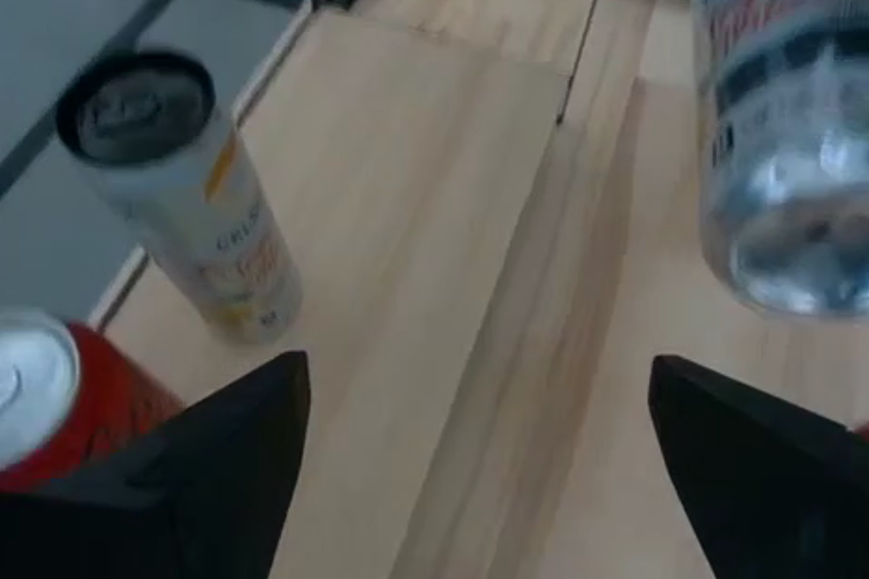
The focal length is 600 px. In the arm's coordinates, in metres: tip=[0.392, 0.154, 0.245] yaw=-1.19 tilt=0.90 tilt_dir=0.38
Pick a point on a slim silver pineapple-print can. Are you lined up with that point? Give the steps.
Slim silver pineapple-print can: pixel (849, 201)
Spot straight below the gripper: (465, 561)
Gap right in the picture: about 0.074 m
Gap up in the picture: about 0.037 m
Picture right, in the arm's axes = (cos(yaw), sin(yaw)) = (cos(-1.19), sin(-1.19)) = (0.372, -0.928)
Picture up, in the arm's axes = (-sin(yaw), cos(yaw)) = (0.928, 0.372)
Move = gap right * picture right + gap up * picture up = 0.074 * (0.372, -0.928) + 0.037 * (0.928, 0.372) = (0.062, -0.055) m
Goal = tip + move = (0.392, 0.154) + (0.062, -0.055) = (0.454, 0.099) m
Length of the move = sqrt(0.062^2 + (-0.055)^2) = 0.083 m
Lined up (within 0.02 m)? 0.083 >= 0.02, so no
